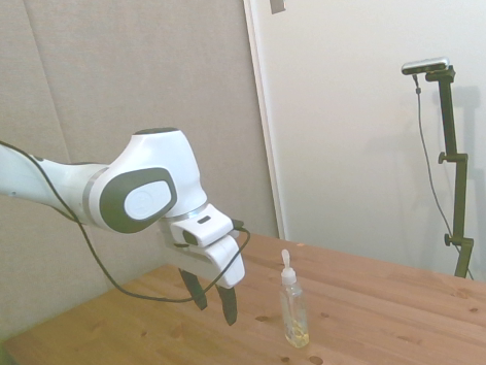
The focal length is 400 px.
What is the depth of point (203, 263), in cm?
65.4
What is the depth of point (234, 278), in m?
0.63
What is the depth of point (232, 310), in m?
0.70
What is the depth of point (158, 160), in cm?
58.4
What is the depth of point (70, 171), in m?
0.60
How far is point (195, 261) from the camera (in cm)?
67.1
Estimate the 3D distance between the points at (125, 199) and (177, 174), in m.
0.09
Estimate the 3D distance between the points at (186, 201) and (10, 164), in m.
0.23
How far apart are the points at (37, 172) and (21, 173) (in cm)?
2.1
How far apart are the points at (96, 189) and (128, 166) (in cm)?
5.0
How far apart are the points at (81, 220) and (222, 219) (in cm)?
20.2
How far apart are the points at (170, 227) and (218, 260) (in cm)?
9.4
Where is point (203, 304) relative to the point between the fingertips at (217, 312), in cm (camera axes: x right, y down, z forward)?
-3.2, -0.8, 2.4
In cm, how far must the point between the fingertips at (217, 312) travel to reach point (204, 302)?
4.1
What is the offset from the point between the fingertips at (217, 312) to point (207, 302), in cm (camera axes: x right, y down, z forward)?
-2.6, -1.0, 3.1
